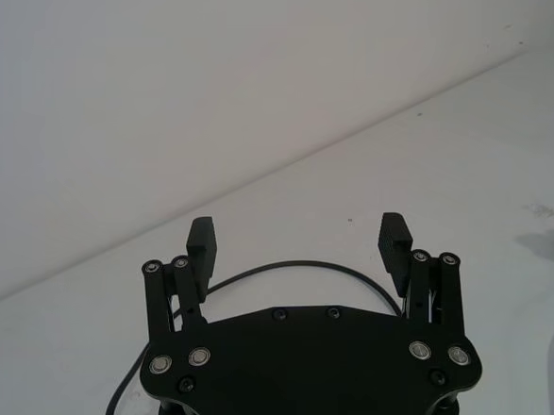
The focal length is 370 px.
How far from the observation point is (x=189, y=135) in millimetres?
463

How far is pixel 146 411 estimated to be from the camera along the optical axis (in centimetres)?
28.6

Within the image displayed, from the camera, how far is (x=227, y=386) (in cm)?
9.5

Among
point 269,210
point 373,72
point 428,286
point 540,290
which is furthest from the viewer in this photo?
point 373,72

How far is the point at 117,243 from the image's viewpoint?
464 millimetres

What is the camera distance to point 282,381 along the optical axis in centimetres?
9.6

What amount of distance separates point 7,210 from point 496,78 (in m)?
0.839

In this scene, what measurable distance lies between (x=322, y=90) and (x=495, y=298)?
1.203ft

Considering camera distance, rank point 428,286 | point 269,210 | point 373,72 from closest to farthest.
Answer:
point 428,286 → point 269,210 → point 373,72

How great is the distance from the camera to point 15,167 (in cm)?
37.4

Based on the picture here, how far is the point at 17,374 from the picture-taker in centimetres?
33.4

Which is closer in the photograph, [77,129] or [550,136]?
[77,129]

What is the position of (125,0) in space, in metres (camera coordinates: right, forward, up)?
(-0.154, 0.374, 0.210)

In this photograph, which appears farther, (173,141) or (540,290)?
(173,141)

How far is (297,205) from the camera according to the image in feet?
1.572

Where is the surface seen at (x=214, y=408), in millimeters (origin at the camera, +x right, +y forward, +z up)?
(-15, 90, -48)

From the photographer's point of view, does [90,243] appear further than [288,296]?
Yes

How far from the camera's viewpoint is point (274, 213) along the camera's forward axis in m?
0.474

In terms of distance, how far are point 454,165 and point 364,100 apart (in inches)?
7.43

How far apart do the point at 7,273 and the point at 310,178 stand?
37.4 cm

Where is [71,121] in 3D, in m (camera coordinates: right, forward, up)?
(-0.213, 0.387, 0.090)

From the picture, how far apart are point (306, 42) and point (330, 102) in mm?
99
